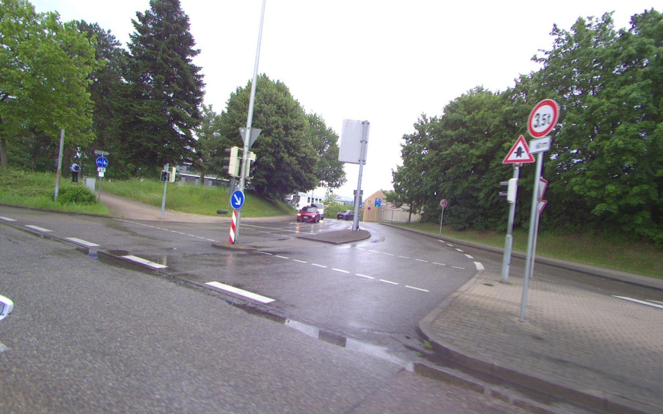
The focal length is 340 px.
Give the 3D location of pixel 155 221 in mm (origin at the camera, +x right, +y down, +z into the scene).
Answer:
(-10003, 298, 19196)

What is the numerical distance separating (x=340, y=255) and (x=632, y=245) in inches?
774

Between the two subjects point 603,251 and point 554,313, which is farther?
point 603,251

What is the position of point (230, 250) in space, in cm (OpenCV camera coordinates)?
(-314, 101, 1042)

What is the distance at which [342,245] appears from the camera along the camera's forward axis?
1500 centimetres

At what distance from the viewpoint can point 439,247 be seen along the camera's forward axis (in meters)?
19.3

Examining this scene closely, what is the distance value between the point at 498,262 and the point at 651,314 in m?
7.10

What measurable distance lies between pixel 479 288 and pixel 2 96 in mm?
30276

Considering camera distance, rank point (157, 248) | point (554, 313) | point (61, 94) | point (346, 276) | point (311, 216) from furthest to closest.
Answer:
1. point (311, 216)
2. point (61, 94)
3. point (157, 248)
4. point (346, 276)
5. point (554, 313)

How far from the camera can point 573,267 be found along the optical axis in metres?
16.1

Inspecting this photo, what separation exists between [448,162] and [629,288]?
20750 millimetres

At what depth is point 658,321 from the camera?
22.9ft

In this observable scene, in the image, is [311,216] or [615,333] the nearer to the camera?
[615,333]

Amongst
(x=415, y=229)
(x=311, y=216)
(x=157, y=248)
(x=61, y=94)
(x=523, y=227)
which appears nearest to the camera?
(x=157, y=248)

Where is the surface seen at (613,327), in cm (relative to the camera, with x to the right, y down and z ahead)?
(497, 190, 604)

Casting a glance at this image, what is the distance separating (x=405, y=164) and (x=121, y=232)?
3710 centimetres

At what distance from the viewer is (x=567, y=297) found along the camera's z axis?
8341 millimetres

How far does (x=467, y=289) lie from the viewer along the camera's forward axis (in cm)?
812

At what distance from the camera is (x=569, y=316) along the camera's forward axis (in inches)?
253

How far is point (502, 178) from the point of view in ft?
85.9

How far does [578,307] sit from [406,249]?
890 centimetres

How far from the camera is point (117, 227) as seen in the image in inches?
544

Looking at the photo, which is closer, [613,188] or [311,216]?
[613,188]
